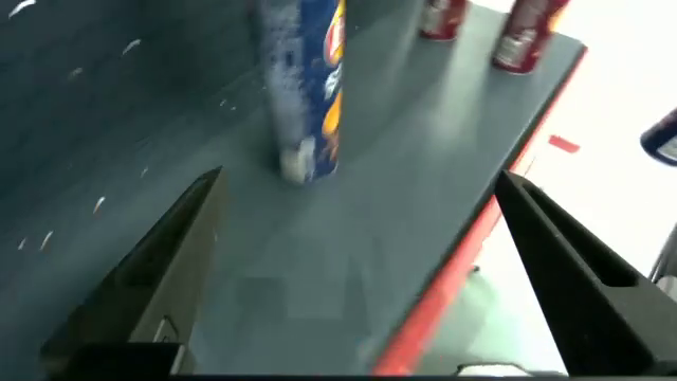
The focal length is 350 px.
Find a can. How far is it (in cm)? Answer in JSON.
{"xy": [532, 20], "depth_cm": 43.7}
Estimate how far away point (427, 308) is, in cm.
30.7
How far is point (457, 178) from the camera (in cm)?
38.4
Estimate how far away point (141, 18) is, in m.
0.289
